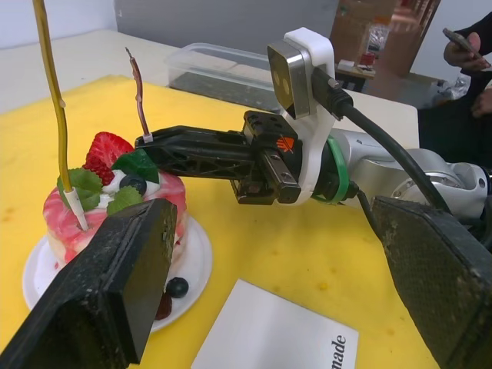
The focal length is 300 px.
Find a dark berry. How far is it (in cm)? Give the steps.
Location: (135, 181)
Edges: (122, 179), (146, 187)
Apparent span = sqrt((146 - 122)^2 + (187 - 179)^2) = 25 px
True span ≈ 1.3 cm
Distance = focal length * true span / apparent span = 300 * 1.3 / 25 = 15.6 cm
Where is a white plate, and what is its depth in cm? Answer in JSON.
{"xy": [194, 265], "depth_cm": 21.1}
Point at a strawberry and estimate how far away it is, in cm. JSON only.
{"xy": [94, 164], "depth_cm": 16.1}
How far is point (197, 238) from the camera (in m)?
0.228
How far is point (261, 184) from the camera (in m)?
0.204
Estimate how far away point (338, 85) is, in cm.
14.6
